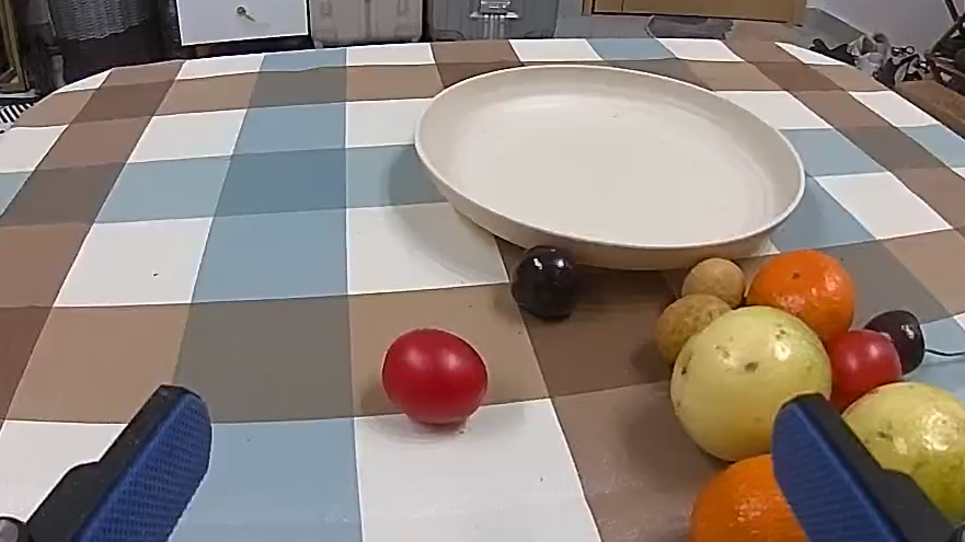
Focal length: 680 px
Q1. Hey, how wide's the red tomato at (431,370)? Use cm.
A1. 3.8 cm

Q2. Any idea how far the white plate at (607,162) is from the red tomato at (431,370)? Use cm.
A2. 22.6 cm

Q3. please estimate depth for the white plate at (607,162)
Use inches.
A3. 16.5 in

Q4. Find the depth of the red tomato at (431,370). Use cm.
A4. 23.2 cm

